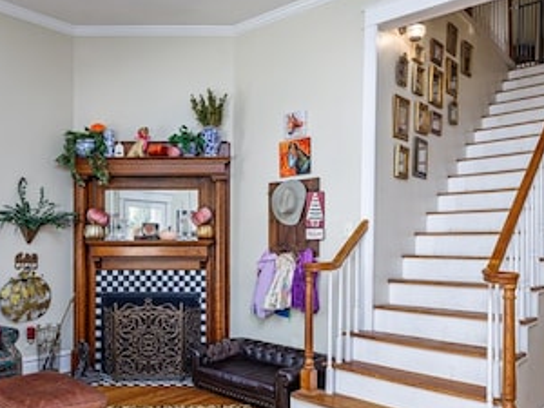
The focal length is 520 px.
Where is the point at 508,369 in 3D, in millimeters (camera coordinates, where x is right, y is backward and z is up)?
(1234, -2898, -888)

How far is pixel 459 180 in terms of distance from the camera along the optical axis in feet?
17.3

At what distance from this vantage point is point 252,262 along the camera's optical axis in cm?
482

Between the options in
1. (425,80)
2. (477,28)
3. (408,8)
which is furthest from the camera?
(477,28)

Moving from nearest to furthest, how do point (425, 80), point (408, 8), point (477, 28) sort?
point (408, 8) < point (425, 80) < point (477, 28)

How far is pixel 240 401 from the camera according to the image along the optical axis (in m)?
3.97

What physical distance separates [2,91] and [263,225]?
2.58 meters

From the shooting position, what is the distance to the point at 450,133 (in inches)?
210

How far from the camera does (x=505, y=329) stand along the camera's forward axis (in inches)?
114

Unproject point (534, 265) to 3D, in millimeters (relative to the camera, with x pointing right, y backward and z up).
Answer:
(1772, -3853, -445)

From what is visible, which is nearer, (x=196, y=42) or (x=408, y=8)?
(x=408, y=8)

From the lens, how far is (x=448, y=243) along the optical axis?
4.67 m

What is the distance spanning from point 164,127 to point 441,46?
2638mm

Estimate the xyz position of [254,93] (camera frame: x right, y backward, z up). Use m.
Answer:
(-0.19, -4.96, 1.01)

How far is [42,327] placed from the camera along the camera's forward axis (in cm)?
437

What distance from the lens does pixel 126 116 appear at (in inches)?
194

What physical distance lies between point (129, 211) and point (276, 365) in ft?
6.47

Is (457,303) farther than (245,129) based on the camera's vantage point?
No

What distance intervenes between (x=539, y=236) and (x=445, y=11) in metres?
1.73

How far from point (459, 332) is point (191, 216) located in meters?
2.47

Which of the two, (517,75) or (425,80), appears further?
(517,75)

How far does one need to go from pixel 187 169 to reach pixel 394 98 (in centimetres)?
185

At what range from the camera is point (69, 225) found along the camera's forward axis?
467 cm
